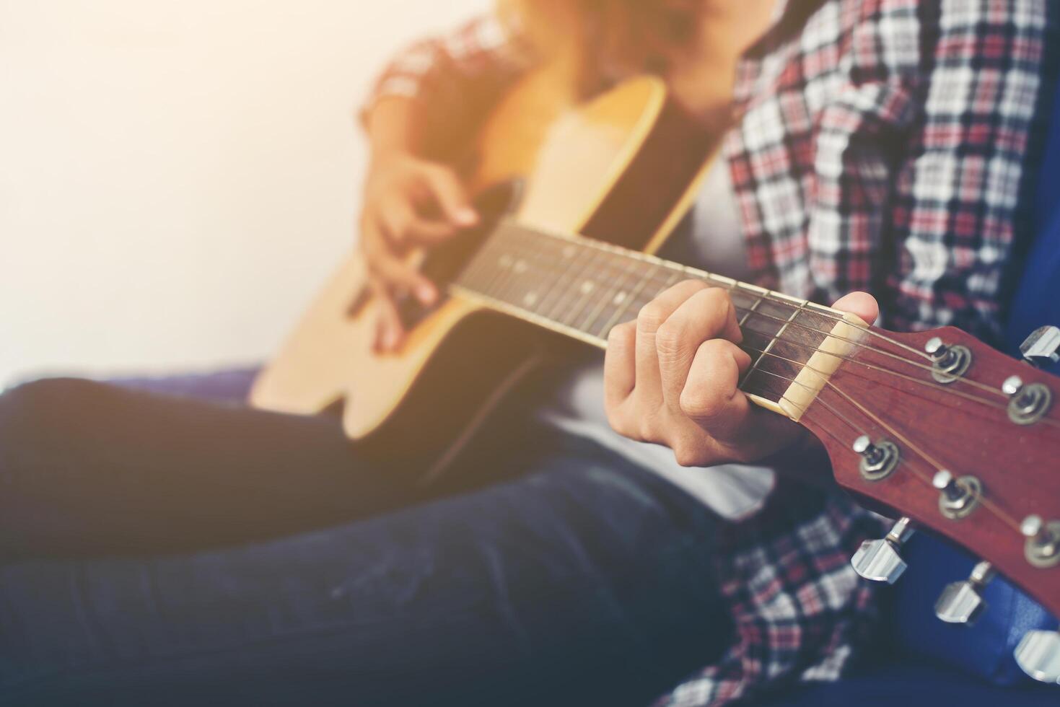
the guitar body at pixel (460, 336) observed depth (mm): 899
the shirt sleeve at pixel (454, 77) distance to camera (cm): 119.1
